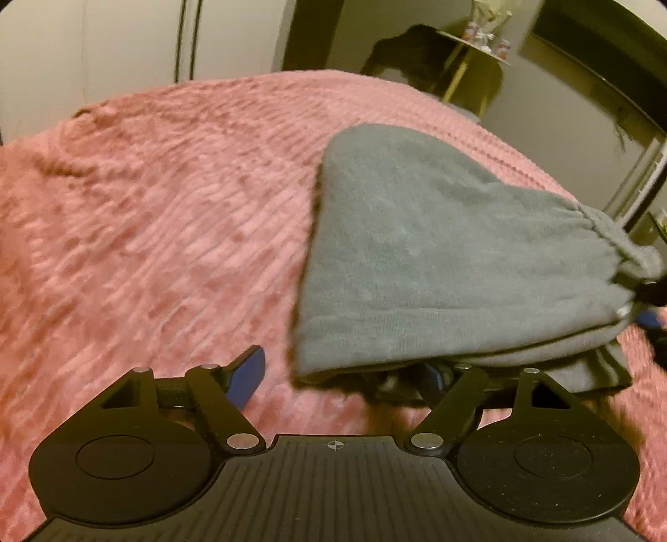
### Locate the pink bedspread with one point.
(146, 209)

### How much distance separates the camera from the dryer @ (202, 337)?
Not visible

